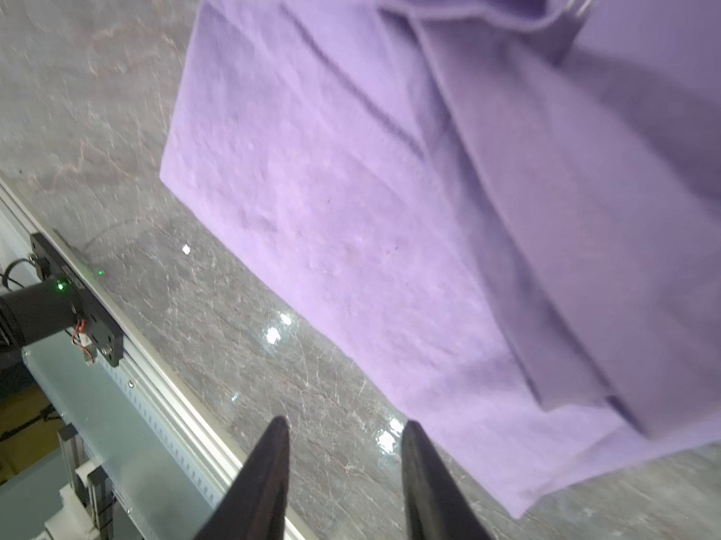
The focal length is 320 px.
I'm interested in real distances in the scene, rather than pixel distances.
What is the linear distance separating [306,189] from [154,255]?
208 millimetres

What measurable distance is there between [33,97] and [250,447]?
1.282 feet

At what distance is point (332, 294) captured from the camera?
0.533ft

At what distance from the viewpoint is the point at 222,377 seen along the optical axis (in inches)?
11.26

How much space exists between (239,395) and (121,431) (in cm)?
36.6

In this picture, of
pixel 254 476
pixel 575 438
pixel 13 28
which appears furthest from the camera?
pixel 13 28

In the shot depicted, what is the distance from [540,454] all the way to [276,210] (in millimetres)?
154

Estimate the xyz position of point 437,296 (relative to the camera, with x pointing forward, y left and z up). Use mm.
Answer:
(146, -34, -11)

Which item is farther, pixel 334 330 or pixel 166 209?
pixel 166 209

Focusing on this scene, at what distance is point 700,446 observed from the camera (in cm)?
12.7

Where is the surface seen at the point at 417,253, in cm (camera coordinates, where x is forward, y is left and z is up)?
(14.0, -2.4, 0.7)

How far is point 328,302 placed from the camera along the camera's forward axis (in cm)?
16.5

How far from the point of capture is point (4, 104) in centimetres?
34.2

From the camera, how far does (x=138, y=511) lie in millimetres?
592

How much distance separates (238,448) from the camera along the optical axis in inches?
12.41

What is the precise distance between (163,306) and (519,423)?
0.304 meters

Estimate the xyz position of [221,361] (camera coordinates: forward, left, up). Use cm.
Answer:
(27.7, 12.2, -7.4)

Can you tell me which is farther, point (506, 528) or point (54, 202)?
point (54, 202)

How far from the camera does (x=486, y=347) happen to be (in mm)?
145

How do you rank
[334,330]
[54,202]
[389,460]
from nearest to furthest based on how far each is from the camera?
[334,330] → [389,460] → [54,202]

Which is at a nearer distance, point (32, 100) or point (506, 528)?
point (506, 528)

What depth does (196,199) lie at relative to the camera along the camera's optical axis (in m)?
0.168

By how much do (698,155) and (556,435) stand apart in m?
0.104
